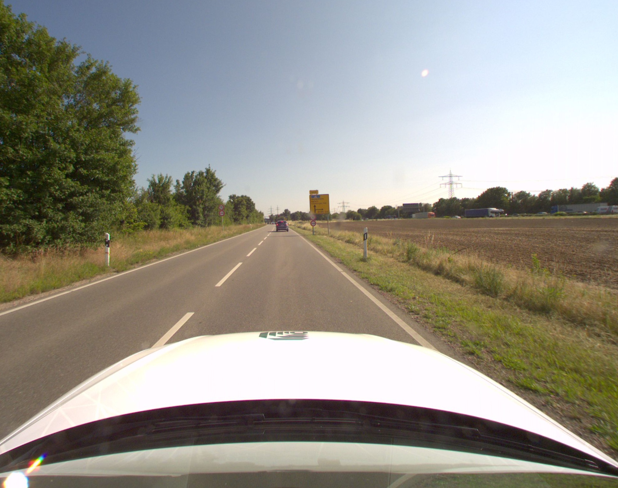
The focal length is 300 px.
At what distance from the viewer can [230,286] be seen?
6.96m

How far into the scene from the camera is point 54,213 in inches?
378

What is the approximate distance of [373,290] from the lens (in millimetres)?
6533

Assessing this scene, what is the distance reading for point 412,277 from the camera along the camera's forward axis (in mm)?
7830

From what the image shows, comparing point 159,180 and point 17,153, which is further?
point 159,180

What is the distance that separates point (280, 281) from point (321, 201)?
24052 millimetres

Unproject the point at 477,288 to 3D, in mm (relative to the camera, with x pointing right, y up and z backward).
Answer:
(3531, -912, -6847)

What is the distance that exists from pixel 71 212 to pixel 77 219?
336 millimetres

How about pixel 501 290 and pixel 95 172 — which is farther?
pixel 95 172

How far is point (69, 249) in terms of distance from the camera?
10.2m

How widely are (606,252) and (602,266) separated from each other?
12.1 feet

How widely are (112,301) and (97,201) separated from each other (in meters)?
7.43

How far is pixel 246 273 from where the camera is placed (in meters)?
8.59

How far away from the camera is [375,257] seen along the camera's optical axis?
38.9 feet

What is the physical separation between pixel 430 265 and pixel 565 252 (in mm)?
8619

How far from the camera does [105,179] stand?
10.8 metres

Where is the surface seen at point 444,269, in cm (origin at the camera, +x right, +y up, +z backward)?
(359, -65, -858)

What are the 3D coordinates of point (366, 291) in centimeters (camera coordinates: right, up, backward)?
(114, -95, -644)

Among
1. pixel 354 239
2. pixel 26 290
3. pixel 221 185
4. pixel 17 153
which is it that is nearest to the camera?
pixel 26 290

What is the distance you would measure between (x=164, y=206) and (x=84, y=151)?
14032mm

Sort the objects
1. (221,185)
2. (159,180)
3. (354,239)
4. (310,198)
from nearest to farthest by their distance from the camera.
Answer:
(354,239)
(159,180)
(310,198)
(221,185)

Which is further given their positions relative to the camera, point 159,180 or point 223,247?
point 159,180

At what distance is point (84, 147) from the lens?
10.1 metres
